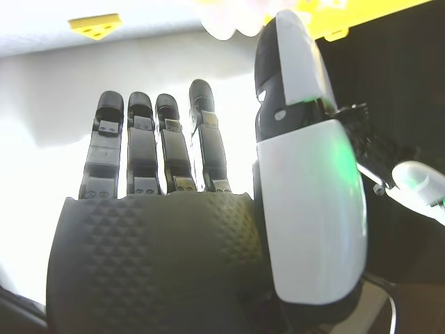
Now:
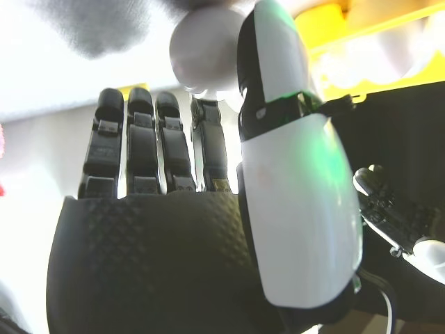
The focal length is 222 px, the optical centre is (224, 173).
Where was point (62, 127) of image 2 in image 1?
[37, 75]
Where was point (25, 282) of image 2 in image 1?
[7, 238]
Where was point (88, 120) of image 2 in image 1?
[65, 69]
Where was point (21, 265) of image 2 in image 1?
[2, 221]
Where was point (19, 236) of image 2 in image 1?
out of view
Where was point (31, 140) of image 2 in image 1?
[4, 88]
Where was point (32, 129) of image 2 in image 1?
[4, 76]
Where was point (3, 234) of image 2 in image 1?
out of view
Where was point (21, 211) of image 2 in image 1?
out of view
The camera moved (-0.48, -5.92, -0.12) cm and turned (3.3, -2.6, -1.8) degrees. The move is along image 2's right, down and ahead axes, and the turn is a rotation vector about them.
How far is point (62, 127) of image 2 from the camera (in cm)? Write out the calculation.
Match in image 1: (37, 75)
Lens distortion: too large to triangulate
Depth by eye ~ 31.0 cm
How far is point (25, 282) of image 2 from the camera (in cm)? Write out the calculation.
Match in image 1: (7, 238)
Lens distortion: too large to triangulate
Depth by eye ~ 30.6 cm
